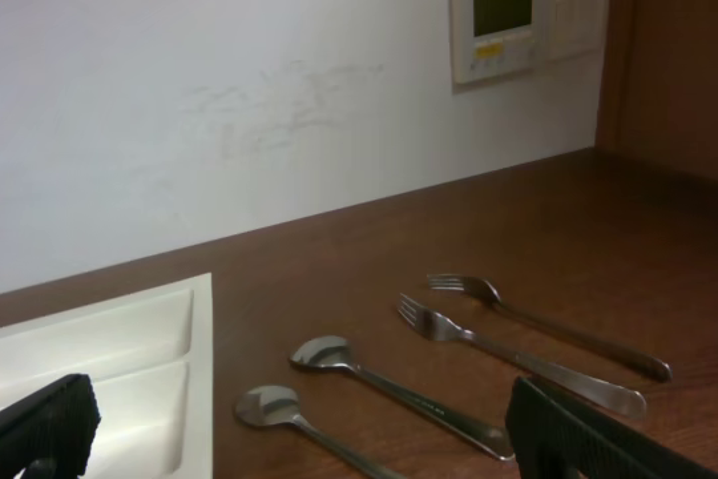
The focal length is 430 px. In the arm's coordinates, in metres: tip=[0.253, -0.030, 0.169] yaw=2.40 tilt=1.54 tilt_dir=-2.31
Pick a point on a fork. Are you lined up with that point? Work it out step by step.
Fork: at (435, 326)
Spot straight below the gripper: below the picture
Gap right in the picture ≈ 0.086 m
Gap up in the picture ≈ 0.228 m
Picture right, in the arm's axes = (cos(yaw), sin(yaw)) = (cos(2.40), sin(2.40)) = (-0.737, 0.675)
Picture up, in the arm's axes = (-sin(yaw), cos(yaw)) = (-0.675, -0.737)
Move = gap right · picture right + gap up · picture up = 0.086 · (-0.737, 0.675) + 0.228 · (-0.675, -0.737) = (-0.217, -0.110) m
New position = tip + move = (0.253, -0.030) + (-0.217, -0.110) = (0.036, -0.140) m
Length of the move = √((-0.217)² + (-0.110)²) = 0.243 m
Lined up (within 0.02 m)? 0.243 ≥ 0.02, so no
